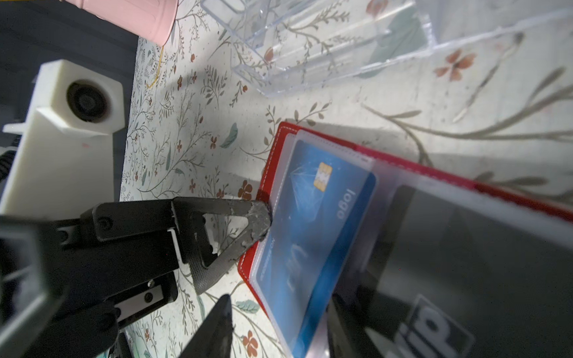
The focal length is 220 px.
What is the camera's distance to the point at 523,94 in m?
0.070

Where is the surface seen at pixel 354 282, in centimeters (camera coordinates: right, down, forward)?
(2.5, 3.6, 8.4)

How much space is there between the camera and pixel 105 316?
0.104 metres

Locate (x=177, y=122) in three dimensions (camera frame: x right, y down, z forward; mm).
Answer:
(-135, -65, 273)

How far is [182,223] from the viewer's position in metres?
0.149

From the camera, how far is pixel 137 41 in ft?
1.695

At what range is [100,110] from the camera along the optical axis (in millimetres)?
121

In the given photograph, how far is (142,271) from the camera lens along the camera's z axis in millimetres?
127

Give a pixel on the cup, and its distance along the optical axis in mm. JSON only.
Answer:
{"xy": [130, 7], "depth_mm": 281}

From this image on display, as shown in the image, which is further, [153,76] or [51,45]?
[51,45]

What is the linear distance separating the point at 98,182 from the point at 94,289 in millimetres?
54

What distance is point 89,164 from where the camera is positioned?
12.1cm

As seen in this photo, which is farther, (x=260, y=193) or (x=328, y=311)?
(x=260, y=193)

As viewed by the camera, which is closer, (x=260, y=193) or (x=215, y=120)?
(x=260, y=193)

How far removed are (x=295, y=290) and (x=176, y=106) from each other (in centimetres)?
26.4

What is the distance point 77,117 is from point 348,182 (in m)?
0.136

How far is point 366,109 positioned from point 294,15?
84 millimetres

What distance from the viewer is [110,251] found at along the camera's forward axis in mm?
116
